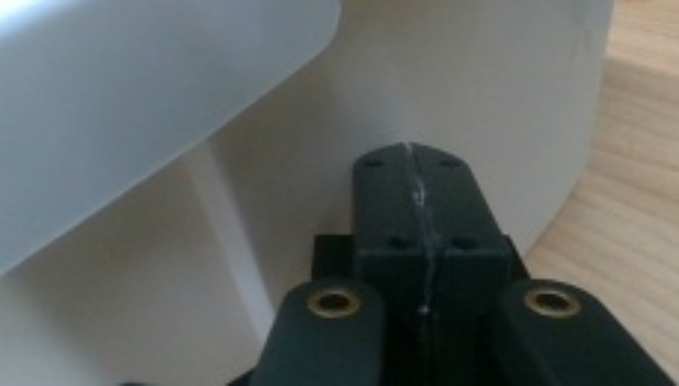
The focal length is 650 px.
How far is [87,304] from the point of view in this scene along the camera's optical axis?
76 mm

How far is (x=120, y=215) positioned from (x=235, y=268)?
2.0 cm

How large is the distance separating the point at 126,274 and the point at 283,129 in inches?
1.04

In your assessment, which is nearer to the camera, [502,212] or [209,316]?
[209,316]

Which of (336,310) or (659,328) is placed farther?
(659,328)

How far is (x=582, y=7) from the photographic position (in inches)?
6.59

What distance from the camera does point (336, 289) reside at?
2.91 inches

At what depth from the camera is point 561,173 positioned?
0.634ft

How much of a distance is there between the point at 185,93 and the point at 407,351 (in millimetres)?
42

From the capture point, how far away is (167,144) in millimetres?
63

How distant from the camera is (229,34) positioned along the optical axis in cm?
6.4

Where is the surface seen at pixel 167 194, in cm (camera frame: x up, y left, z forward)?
(0.0, 2.0, 7.6)

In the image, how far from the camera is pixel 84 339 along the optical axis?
0.078 metres

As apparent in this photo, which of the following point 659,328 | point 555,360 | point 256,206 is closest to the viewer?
point 555,360

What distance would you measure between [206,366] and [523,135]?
10.5 cm

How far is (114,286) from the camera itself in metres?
0.077

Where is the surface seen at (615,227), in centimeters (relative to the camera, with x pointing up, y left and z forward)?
(-1.0, -8.3, 19.3)

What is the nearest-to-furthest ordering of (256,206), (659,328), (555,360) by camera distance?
(555,360), (256,206), (659,328)

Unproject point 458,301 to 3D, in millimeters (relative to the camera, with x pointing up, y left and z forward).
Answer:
(-13, -14, 78)

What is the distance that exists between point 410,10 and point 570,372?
2.18 inches

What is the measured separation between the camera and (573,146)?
0.636 ft

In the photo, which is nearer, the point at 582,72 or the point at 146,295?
the point at 146,295
